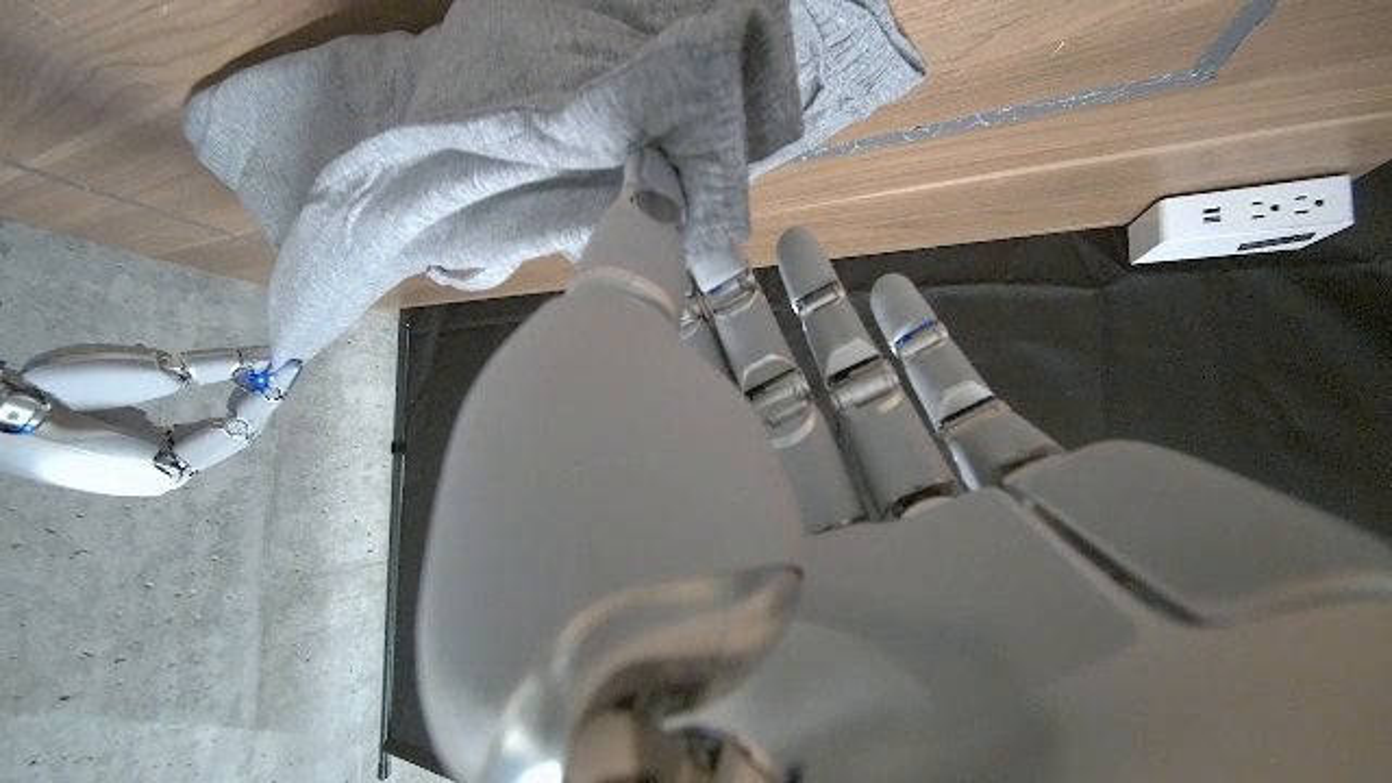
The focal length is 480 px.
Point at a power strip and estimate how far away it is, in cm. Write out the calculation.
Position in the image: (1245, 216)
Endpoints: (1237, 187), (1246, 252)
Size in pixels = sqrt((1246 - 1237)**2 + (252 - 187)**2) = 66 px
True size ~ 6.6 cm
Distance = focal length * true size / size in pixels = 480 * 6.6 / 66 = 48.0 cm
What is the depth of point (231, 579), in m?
0.846
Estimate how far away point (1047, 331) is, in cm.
59.2
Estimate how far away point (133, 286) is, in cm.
76.5
